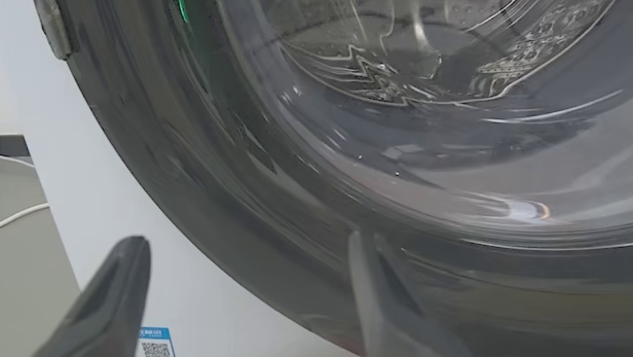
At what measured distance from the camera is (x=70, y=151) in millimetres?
360

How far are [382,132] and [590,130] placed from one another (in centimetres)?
14.6

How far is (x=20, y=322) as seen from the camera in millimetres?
661

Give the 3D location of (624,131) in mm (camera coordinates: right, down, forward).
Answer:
(217, -33, 376)

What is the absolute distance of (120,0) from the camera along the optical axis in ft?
0.893

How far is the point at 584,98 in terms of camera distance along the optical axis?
0.375 m

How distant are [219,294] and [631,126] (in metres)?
0.345

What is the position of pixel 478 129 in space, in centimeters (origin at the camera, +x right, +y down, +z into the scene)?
(11.9, -3.6, 39.2)

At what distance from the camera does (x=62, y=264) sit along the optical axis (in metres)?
0.757

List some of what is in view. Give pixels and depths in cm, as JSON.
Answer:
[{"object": "washing machine", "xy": [103, 166], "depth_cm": 36.7}]

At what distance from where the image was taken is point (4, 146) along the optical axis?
1031 millimetres

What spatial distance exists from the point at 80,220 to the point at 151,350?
0.167 meters

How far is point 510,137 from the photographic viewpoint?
1.266ft

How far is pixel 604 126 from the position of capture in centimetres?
37.6

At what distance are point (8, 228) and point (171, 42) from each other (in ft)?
2.408
